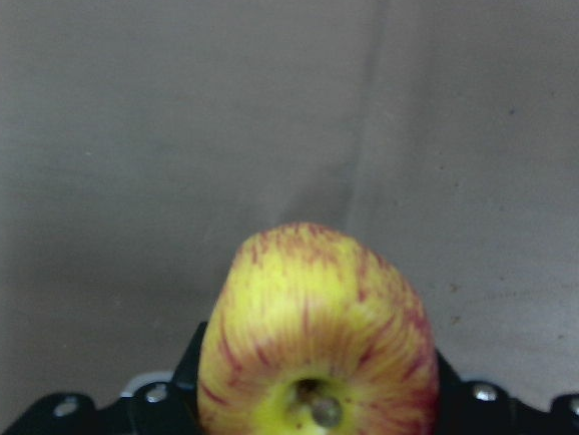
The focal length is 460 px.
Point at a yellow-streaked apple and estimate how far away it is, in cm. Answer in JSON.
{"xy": [317, 347], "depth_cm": 10.7}
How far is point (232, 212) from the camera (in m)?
0.189
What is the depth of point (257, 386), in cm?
10.8
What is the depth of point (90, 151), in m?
0.184
